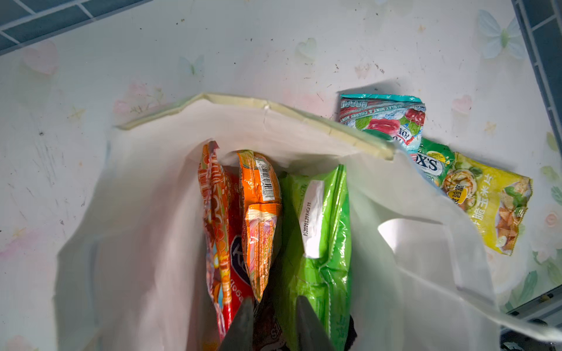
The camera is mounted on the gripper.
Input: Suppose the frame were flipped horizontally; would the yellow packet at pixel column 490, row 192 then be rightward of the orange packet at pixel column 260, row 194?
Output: no
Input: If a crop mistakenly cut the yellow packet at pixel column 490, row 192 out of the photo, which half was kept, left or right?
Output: left
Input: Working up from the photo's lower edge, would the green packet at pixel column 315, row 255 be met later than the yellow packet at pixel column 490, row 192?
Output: no
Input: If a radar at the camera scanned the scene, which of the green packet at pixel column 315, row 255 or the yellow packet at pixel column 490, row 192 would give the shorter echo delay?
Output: the green packet
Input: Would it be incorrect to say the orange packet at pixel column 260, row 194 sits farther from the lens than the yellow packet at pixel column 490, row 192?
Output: yes
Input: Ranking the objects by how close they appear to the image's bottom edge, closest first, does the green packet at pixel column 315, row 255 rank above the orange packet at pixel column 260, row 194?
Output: yes
